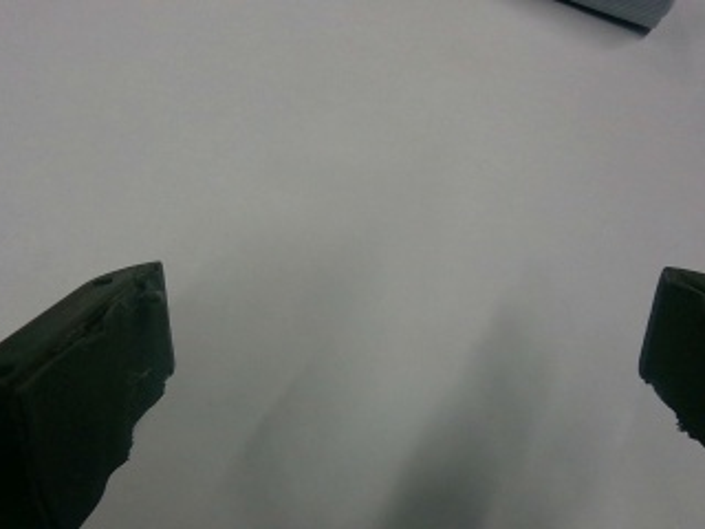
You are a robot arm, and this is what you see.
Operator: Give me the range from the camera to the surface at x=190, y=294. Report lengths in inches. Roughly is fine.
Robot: ~6 inches
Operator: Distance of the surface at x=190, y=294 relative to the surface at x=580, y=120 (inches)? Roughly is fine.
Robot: ~7 inches
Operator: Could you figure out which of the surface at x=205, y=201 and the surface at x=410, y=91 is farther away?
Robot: the surface at x=410, y=91
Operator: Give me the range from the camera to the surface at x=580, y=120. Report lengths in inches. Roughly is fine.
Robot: ~8 inches
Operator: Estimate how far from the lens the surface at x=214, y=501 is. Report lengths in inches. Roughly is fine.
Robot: ~4 inches
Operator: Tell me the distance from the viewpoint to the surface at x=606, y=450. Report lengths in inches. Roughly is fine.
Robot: ~5 inches
